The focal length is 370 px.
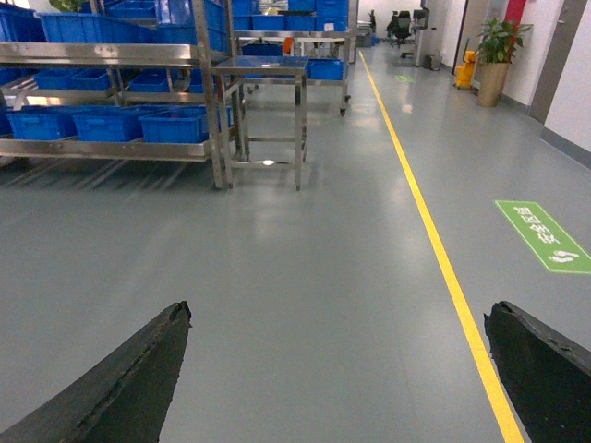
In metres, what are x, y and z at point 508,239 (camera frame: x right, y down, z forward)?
(1.128, 0.054, 2.004)

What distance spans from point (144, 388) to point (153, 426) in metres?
0.013

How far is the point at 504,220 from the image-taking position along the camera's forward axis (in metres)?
2.192

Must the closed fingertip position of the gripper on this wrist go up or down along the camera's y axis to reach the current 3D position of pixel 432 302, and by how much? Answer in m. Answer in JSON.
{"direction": "down", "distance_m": 0.285}

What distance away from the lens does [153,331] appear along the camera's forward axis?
8.3 cm

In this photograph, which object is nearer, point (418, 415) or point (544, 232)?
point (418, 415)

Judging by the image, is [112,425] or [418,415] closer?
[112,425]

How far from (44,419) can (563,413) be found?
0.097 metres

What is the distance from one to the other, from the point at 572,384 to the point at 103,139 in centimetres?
265.7

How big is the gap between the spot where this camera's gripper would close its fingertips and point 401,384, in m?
1.268

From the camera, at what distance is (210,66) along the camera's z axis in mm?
2122

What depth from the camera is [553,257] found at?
1871 millimetres

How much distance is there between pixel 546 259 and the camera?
1.844 meters

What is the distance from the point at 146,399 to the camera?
7.6 cm

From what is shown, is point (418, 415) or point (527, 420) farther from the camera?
point (418, 415)

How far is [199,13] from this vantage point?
1969 millimetres

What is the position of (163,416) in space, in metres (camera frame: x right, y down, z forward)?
(-0.032, 0.044, 0.087)

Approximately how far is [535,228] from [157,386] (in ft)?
8.089

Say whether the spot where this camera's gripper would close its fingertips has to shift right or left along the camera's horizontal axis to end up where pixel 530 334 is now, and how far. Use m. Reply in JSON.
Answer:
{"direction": "right", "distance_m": 0.045}

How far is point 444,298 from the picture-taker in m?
1.589

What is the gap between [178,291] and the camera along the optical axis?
5.341ft

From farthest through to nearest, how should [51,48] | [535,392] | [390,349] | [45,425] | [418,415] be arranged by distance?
[51,48]
[390,349]
[418,415]
[535,392]
[45,425]

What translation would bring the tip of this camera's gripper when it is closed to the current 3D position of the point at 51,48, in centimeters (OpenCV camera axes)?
(-135.2, -100.2, 189.2)

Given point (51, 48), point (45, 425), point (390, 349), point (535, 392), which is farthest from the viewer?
point (51, 48)

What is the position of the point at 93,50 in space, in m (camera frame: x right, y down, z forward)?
(-1.110, -0.965, 1.981)

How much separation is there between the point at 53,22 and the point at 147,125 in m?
0.679

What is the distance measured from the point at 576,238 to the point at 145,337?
2.494 meters
